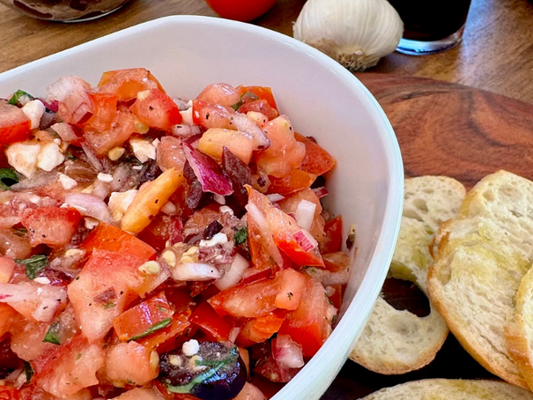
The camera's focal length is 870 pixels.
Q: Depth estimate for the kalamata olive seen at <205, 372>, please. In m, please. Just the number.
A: 0.215
